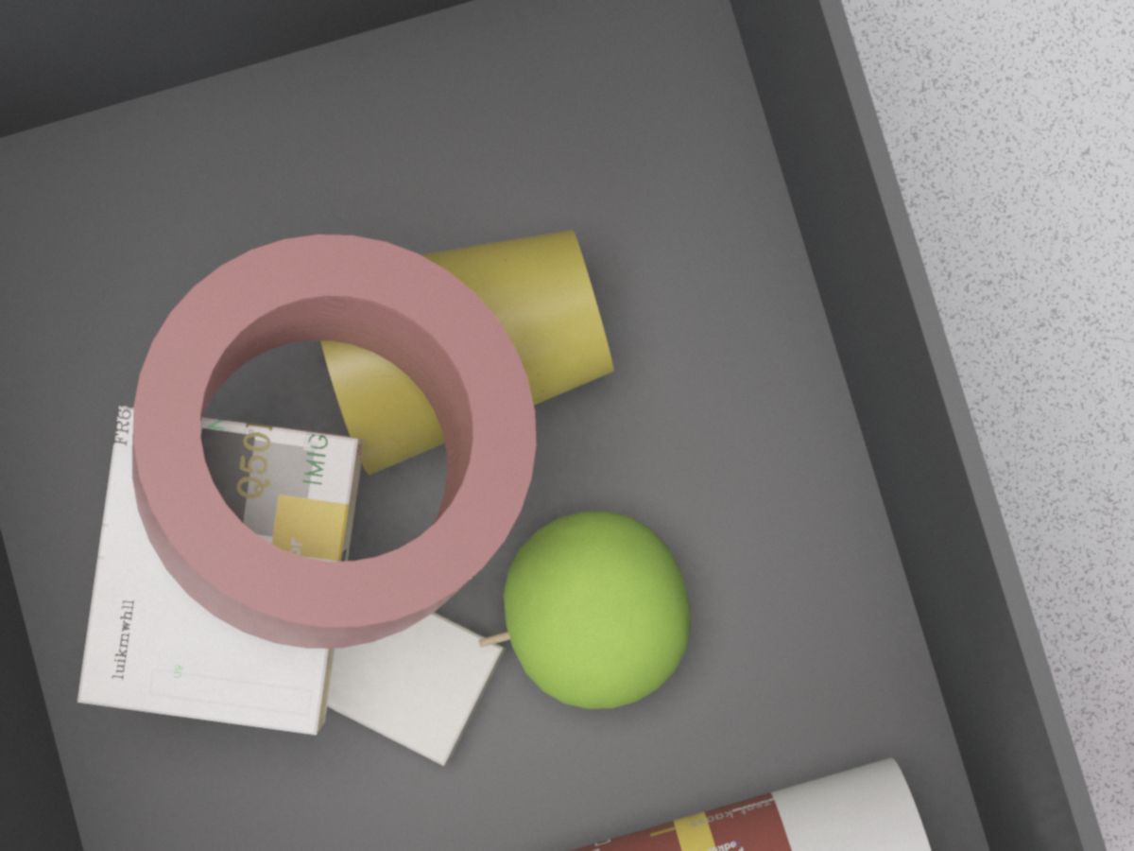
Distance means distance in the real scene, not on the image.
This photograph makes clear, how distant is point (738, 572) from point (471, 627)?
92 mm

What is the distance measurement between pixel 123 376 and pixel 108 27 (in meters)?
0.125

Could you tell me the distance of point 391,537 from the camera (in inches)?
27.81

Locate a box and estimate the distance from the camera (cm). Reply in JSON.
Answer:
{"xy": [175, 633], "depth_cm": 62.2}

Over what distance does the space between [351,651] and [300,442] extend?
0.300ft

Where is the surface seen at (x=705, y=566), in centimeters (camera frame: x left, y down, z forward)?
(-4.6, 4.7, 70.2)

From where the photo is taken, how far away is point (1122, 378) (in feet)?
2.323

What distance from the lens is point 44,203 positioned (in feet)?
2.368

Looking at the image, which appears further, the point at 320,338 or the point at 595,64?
the point at 595,64

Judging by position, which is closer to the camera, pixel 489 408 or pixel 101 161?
pixel 489 408

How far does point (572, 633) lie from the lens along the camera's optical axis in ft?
2.101

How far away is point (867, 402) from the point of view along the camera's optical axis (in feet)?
2.202

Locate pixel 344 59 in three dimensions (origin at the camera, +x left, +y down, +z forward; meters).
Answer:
(0.077, -0.127, 0.724)

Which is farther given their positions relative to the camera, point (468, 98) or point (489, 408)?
point (468, 98)

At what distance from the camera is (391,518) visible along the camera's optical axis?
2.319ft

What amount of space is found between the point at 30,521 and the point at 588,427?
0.192m

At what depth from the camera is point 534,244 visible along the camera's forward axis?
0.665 metres

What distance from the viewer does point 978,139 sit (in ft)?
2.356
